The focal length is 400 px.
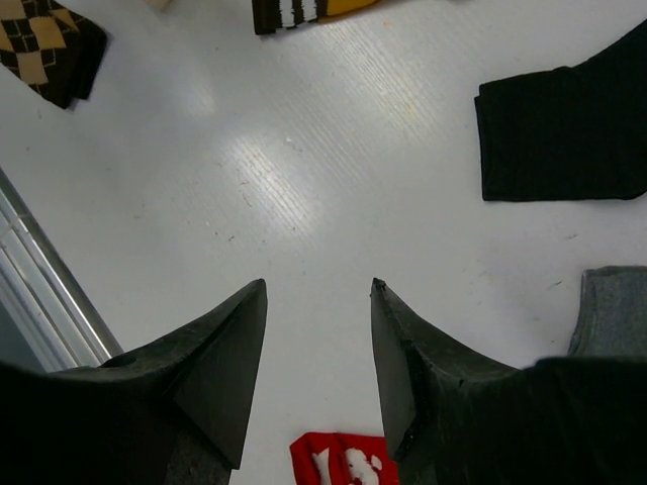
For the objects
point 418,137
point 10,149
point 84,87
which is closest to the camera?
point 418,137

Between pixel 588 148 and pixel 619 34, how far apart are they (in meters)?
0.078

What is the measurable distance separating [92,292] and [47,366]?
0.370 feet

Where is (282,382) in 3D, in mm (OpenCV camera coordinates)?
(-45, 130, 364)

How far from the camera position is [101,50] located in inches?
15.44

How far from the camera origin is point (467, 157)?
11.89 inches

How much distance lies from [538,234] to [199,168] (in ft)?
0.965

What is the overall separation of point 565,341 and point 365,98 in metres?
0.241

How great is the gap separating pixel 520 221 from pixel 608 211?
0.058m

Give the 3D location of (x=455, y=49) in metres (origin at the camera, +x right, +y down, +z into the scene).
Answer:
(0.093, -0.144, 0.297)

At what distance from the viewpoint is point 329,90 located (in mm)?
329

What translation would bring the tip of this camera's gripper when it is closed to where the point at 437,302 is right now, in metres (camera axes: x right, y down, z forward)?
(0.090, 0.031, 0.168)

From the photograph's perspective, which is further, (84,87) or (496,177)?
(84,87)

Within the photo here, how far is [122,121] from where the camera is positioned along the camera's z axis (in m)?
0.392

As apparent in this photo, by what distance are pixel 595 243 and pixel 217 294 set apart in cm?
31.6

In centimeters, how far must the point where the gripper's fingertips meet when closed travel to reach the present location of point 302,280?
20.3

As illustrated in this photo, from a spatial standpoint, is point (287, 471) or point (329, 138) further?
point (287, 471)

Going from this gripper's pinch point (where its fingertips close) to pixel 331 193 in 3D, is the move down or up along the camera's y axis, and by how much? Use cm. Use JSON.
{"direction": "up", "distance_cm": 5.8}

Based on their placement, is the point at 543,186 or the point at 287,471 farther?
the point at 287,471

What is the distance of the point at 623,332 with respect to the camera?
0.273 metres

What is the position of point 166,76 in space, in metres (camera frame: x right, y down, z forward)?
(-0.157, -0.156, 0.374)

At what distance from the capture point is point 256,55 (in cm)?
34.5

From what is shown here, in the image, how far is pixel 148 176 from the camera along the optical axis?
38.9cm

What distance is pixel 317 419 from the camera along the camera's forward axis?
35.7 cm

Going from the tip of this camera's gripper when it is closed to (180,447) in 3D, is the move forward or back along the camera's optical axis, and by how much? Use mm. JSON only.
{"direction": "back", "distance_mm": 80}

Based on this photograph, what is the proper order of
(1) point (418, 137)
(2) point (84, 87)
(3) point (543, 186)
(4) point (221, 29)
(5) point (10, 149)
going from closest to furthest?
1. (3) point (543, 186)
2. (1) point (418, 137)
3. (4) point (221, 29)
4. (2) point (84, 87)
5. (5) point (10, 149)

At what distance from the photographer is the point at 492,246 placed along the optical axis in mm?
302
